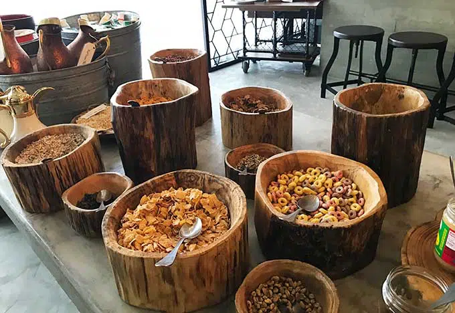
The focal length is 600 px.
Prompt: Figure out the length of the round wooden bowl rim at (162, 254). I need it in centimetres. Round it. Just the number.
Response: 25

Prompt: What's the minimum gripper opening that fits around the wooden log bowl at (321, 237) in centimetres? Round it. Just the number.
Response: 25

